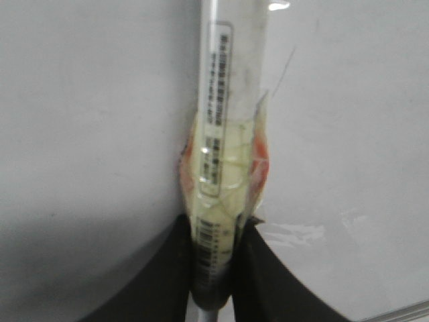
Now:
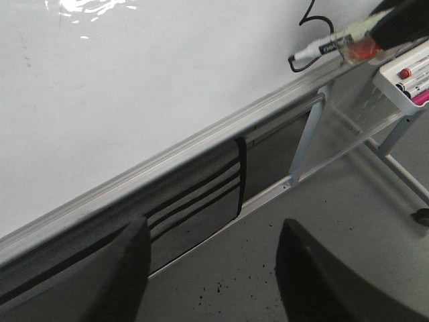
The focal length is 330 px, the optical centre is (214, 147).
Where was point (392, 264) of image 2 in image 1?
out of view
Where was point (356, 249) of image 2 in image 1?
out of view
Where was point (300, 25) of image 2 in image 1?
out of view
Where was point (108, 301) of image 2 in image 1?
on the gripper
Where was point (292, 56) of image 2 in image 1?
out of view
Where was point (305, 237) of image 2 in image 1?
on the gripper
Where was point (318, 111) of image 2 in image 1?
out of view
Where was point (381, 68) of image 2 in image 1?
out of view
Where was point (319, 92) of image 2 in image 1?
out of view
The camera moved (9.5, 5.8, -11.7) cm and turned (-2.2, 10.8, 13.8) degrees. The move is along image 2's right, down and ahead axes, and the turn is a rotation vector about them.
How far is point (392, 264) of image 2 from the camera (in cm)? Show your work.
In image 1: out of view, so can't triangulate
Estimated depth: about 102.7 cm
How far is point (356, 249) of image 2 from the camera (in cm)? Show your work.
In image 1: out of view, so can't triangulate
Estimated depth: about 105.3 cm
